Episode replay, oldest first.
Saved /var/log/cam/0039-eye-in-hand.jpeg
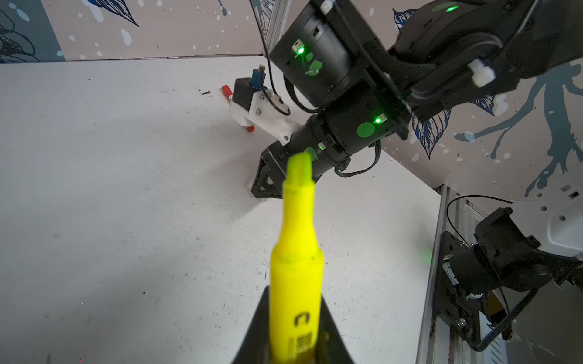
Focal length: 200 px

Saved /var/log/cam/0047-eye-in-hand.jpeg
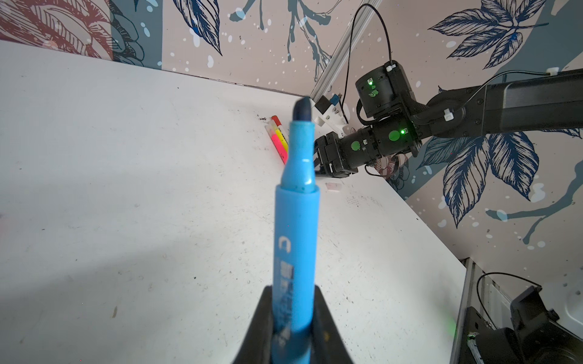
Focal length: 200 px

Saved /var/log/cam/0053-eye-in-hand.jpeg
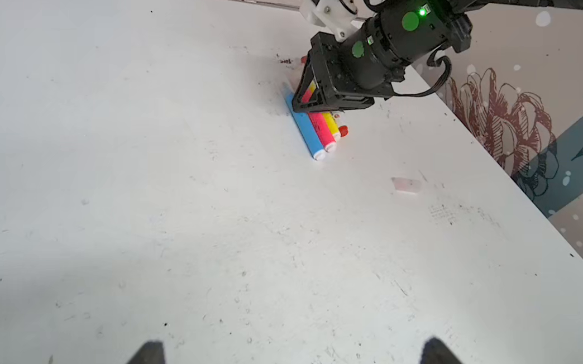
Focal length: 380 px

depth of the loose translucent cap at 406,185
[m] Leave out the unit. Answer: 0.493
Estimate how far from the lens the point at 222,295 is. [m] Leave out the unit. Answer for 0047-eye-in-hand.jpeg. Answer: 0.229
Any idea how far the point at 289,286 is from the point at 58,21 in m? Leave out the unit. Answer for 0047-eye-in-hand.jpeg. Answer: 0.562
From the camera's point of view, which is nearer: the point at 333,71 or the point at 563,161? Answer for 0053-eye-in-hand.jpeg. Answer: point at 333,71
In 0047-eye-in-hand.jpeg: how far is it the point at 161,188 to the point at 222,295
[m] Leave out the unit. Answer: 0.153
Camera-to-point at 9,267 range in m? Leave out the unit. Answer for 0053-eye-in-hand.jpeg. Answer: 0.247
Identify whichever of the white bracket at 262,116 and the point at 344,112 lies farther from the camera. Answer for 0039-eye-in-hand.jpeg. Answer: white bracket at 262,116
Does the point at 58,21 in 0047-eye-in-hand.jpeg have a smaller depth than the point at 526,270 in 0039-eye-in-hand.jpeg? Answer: No
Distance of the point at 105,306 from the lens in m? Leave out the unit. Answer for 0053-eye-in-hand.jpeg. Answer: 0.261
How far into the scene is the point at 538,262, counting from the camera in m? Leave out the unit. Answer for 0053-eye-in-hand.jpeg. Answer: 0.528
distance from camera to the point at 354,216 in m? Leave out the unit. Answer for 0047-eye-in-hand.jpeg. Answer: 0.448
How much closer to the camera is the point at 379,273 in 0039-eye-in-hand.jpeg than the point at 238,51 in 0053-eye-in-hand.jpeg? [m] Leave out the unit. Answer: 0.180
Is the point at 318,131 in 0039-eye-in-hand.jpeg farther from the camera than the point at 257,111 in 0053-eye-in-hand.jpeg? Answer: No
